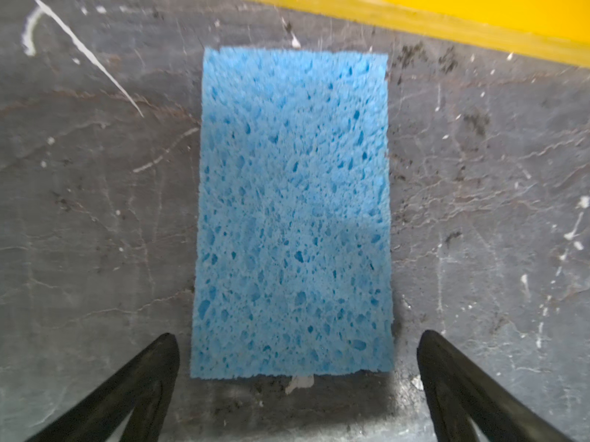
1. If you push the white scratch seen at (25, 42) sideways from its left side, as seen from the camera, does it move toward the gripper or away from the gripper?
Toward the gripper
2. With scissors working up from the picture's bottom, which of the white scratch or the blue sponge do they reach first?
The blue sponge
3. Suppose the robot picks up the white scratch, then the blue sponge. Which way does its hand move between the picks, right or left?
Right
